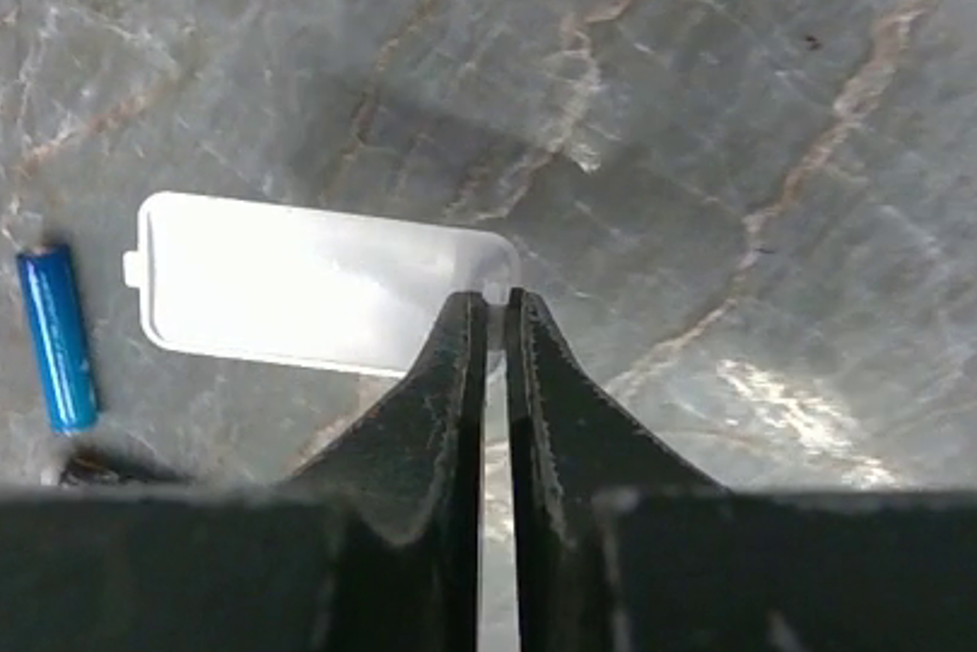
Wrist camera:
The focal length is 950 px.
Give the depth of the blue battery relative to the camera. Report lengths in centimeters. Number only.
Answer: 20.1
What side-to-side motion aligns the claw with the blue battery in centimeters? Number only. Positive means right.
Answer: -9.6
